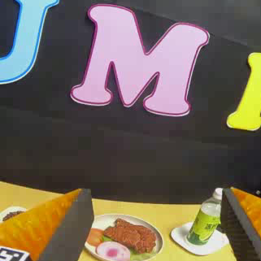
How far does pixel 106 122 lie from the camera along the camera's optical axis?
2.369 ft

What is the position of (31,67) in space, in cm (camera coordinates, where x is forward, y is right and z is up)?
(62.6, -25.5, 17.1)

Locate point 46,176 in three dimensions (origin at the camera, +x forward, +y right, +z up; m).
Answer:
(0.777, -0.257, -0.167)

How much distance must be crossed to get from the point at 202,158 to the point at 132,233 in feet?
1.206

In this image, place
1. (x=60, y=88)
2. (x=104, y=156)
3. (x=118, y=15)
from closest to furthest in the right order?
(x=118, y=15) → (x=60, y=88) → (x=104, y=156)

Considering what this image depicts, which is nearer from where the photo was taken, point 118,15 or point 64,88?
point 118,15

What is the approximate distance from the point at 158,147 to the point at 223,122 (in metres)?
0.214

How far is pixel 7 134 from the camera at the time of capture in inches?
27.65

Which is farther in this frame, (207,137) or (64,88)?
(207,137)

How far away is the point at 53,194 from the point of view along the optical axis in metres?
0.773

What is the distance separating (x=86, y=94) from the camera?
677 mm

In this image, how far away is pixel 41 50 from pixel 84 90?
0.161m

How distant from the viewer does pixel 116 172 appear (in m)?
0.801

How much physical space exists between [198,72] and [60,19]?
0.399 metres

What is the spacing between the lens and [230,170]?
0.873 m

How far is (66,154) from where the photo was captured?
29.55 inches

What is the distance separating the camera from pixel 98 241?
0.580 metres

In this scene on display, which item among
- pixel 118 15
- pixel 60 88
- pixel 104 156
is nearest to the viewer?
pixel 118 15

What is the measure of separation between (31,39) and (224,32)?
511 mm

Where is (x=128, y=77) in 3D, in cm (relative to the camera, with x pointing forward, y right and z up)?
(67.0, -0.5, 15.4)

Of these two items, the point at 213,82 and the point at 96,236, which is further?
the point at 213,82

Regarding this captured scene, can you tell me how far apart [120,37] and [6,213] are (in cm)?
58.6

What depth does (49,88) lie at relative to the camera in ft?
2.157
